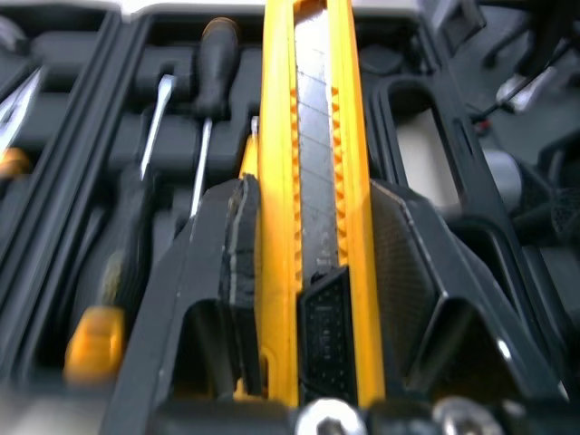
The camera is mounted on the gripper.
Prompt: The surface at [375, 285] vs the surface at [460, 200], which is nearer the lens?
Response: The surface at [375, 285].

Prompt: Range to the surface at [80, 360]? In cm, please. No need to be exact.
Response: 12 cm.

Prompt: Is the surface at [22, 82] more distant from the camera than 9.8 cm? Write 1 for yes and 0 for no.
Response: 1

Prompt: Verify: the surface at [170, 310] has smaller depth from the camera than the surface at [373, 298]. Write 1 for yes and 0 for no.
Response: 1

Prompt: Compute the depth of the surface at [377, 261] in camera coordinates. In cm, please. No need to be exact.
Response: 8 cm.

